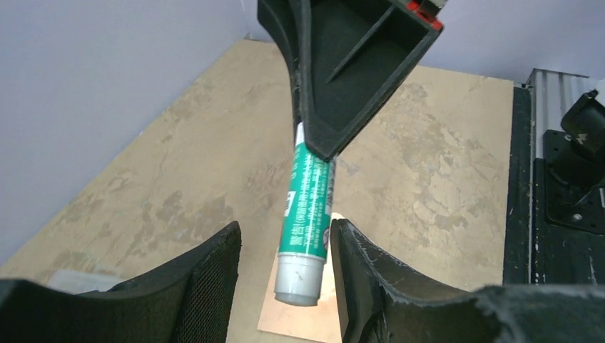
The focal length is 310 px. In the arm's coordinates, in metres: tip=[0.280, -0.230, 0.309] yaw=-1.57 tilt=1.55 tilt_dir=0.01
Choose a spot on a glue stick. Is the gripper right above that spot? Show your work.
Glue stick: pixel (305, 230)
Where the gripper would land: (290, 224)
Gap right in the image ≈ 0.010 m
Gap up in the image ≈ -0.018 m
Image right, in the arm's axes = (cos(yaw), sin(yaw)) = (cos(-1.57), sin(-1.57)) = (0.001, -1.000)
Image up, in the arm's axes = (-sin(yaw), cos(yaw)) = (1.000, 0.001)
Move = gap right * image right + gap up * image up = 0.010 * (0.001, -1.000) + (-0.018) * (1.000, 0.001) = (-0.018, -0.010) m
Goal = tip + move = (0.280, -0.230) + (-0.018, -0.010) = (0.262, -0.240) m
Distance to move = sqrt((-0.018)^2 + (-0.010)^2) = 0.021 m
Lined up (within 0.02 m)? 0.021 >= 0.02, so no
